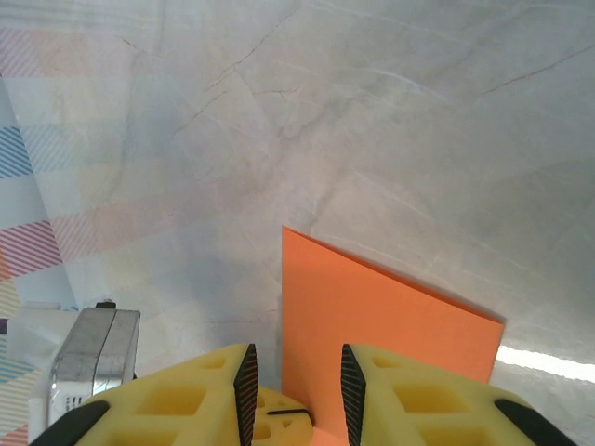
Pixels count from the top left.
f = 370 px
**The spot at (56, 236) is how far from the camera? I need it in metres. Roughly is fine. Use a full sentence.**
From the lens, the spot at (56, 236) is about 0.62 metres away.

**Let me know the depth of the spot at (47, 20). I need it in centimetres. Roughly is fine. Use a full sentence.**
The estimated depth of the spot at (47, 20) from the camera is 34 centimetres.

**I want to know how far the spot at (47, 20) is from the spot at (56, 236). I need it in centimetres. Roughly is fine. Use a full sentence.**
The segment joining the spot at (47, 20) and the spot at (56, 236) has a length of 40 centimetres.

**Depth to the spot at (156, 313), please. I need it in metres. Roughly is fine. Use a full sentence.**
Along the camera's viewing axis, the spot at (156, 313) is 0.34 metres out.

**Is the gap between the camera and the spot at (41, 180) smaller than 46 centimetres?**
Nope.

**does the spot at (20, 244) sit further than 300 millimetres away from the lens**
Yep.

